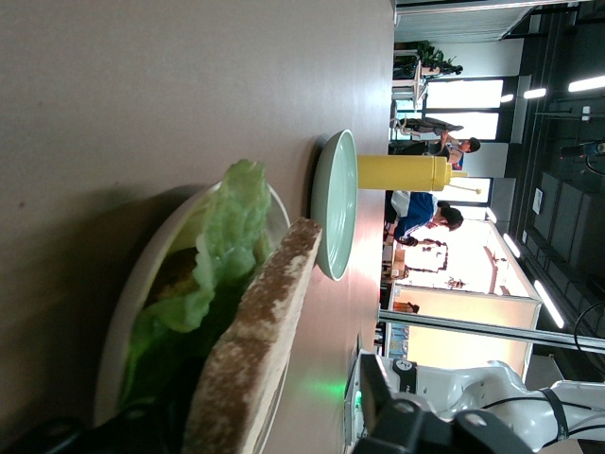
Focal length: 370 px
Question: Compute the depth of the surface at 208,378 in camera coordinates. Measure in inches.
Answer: 4.0

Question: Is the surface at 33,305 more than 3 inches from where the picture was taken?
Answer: yes

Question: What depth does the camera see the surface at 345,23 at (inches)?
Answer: 21.7

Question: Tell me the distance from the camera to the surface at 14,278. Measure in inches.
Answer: 4.6

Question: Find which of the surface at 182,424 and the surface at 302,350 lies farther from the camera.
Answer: surface at 302,350

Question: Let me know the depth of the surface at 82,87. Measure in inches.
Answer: 5.3

